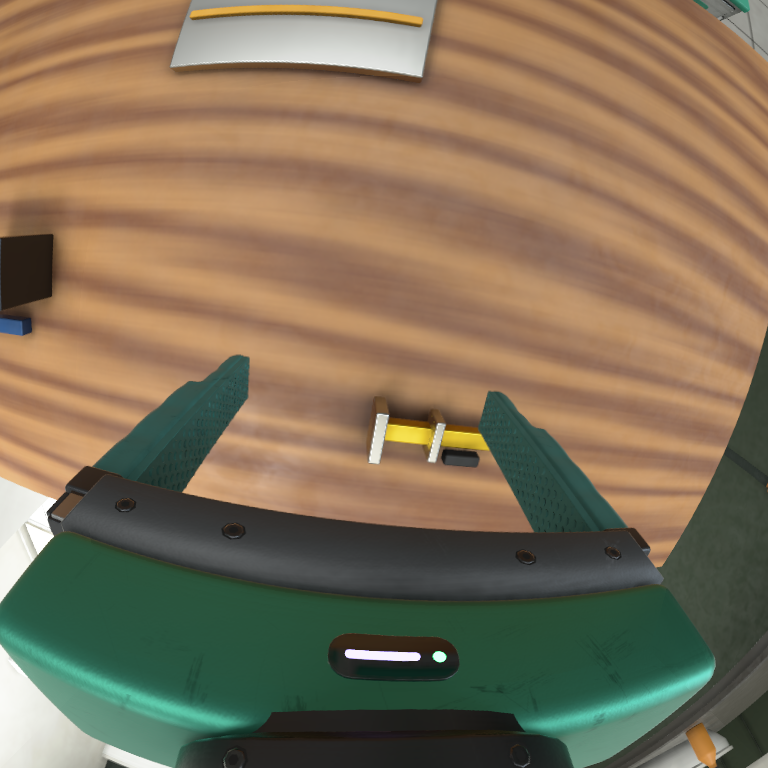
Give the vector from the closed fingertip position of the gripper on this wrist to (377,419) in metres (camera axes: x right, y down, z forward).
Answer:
(0.004, 0.020, 0.075)

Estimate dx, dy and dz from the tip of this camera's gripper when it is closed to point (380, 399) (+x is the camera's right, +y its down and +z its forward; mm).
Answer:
(6, 7, 98)

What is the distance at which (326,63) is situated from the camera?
0.21 metres

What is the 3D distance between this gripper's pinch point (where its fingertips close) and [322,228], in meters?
0.14

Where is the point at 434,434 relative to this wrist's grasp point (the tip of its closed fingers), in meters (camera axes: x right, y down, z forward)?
(0.047, 0.033, 0.088)

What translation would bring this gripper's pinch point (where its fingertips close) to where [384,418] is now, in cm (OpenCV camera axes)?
(0.9, 1.9, 7.5)

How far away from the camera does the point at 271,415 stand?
316 millimetres

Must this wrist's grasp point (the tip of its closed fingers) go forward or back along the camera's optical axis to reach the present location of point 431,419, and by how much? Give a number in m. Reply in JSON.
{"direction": "forward", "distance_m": 0.100}

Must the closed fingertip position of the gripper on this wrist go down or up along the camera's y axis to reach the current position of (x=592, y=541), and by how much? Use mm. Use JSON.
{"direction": "down", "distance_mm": 32}

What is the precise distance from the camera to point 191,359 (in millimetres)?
297

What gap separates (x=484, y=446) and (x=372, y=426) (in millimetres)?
96

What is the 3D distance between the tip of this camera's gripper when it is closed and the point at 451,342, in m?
0.12

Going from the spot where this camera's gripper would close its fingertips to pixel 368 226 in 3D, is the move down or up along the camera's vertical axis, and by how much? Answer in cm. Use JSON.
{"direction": "up", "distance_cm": 12.0}

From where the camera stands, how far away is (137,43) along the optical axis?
0.648ft

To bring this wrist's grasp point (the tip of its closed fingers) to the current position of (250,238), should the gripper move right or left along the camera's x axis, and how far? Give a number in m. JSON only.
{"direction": "left", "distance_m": 0.091}

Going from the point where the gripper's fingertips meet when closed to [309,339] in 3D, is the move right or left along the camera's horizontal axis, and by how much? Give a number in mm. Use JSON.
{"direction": "left", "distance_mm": 49}

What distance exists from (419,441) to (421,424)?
1.4 centimetres

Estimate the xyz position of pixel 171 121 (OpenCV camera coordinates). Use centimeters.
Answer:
(-16.8, -20.8, 23.0)

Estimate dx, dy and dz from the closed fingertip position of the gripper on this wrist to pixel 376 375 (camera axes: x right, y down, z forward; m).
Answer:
(0.003, -0.012, 0.100)

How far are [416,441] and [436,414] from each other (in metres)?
0.03
